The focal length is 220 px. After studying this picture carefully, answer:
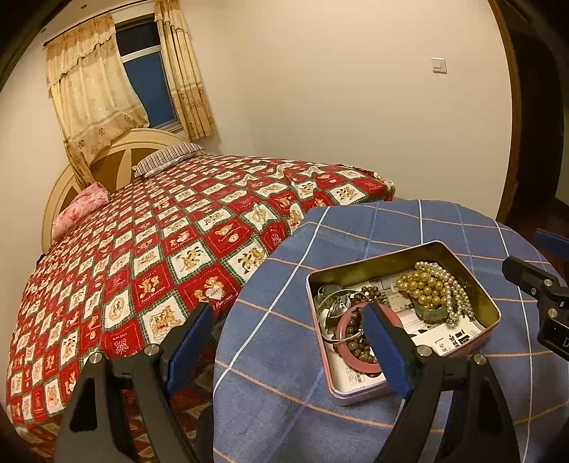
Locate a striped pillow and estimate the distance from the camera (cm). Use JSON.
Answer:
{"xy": [166, 157], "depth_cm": 151.1}

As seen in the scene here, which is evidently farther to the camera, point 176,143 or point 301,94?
point 176,143

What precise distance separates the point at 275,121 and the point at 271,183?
166.6cm

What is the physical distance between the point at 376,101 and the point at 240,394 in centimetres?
156.7

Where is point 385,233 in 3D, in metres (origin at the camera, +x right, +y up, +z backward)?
(0.172, 0.022, -0.356)

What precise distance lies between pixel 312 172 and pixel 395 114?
97.6cm

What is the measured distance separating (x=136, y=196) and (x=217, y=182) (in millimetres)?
680

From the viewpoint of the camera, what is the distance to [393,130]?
115.8 cm

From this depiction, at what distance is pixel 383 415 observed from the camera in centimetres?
14.6

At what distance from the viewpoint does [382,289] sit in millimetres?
269

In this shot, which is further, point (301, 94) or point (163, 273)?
point (301, 94)

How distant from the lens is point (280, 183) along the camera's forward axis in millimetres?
597

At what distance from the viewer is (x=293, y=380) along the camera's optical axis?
0.195 meters

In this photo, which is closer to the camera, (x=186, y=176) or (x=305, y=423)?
(x=305, y=423)

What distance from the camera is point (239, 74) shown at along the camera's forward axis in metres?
1.823

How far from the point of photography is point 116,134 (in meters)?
1.311

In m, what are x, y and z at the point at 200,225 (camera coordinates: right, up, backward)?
(-0.207, 0.046, -0.494)

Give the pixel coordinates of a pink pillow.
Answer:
[80, 209]

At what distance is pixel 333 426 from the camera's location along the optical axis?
147 mm
